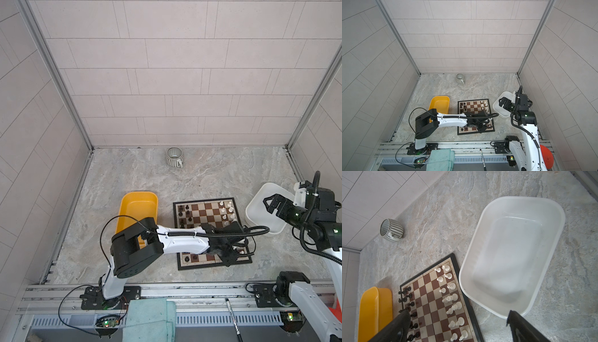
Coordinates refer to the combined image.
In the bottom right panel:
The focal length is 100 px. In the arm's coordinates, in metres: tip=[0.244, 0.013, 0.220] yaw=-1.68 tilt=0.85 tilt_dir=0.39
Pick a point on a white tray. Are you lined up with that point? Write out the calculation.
White tray: at (514, 255)
Where the gripper would land if lowered vertically: (494, 297)
Offset right in the picture ≈ 0.060 m
Offset up in the picture ≈ 0.099 m
Picture right, in the arm's axes = (cos(yaw), sin(yaw)) = (cos(-1.68), sin(-1.68)) = (-0.109, -0.994)
Picture up, in the arm's axes = (-sin(yaw), cos(yaw)) = (0.994, -0.109)
Move = offset right × picture right + offset up × picture up = 0.060 × (-0.109, -0.994) + 0.099 × (0.994, -0.109) = (0.092, -0.070) m
Target = tip + move = (0.244, 0.013) + (0.092, -0.070) = (0.336, -0.057) m
Length of the move = √(0.092² + (-0.070)²) = 0.116 m
Lined up (within 0.02 m)? 0.116 ≥ 0.02, so no
